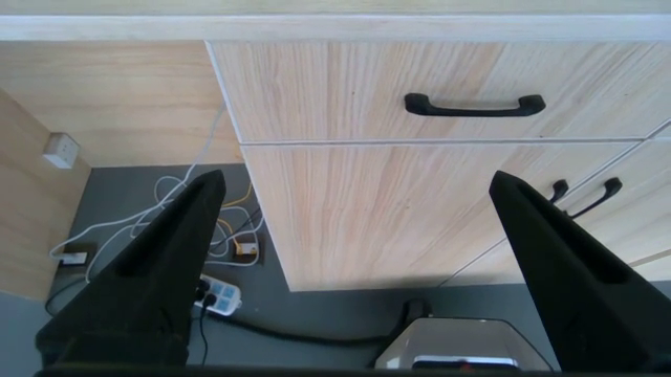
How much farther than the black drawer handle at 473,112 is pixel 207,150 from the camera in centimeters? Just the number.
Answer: 79.0
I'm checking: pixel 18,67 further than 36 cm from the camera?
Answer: Yes.
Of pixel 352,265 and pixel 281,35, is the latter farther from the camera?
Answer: No.
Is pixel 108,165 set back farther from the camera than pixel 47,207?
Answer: Yes.
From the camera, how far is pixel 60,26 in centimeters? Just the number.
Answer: 23.5
